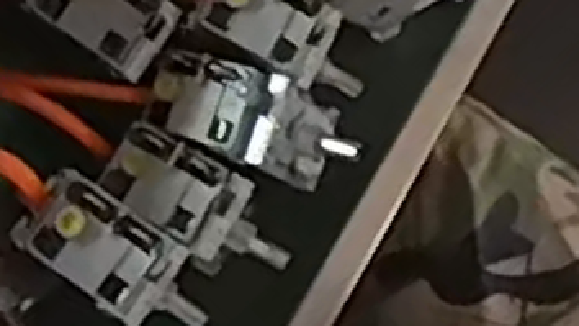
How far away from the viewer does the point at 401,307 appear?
445 mm

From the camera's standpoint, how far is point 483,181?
0.466 m

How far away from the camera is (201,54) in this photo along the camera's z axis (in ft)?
1.077

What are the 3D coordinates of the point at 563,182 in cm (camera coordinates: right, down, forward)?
(10.7, 0.8, 48.0)

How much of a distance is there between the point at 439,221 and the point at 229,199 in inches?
5.79

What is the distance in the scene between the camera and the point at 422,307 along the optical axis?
1.448ft

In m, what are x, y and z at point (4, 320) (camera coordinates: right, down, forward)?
(-0.078, 0.043, 0.332)

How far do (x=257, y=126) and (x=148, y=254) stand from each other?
4.6 centimetres

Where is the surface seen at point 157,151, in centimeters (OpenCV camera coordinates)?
(-3.6, -0.3, 32.8)

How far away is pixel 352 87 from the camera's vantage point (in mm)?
362

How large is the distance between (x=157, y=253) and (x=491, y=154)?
0.200 metres

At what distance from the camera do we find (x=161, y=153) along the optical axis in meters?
0.328

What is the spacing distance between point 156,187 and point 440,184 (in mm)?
172

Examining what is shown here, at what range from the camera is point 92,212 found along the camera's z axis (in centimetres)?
30.6

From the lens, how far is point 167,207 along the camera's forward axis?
32.5cm

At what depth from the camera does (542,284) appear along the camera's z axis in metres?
0.444
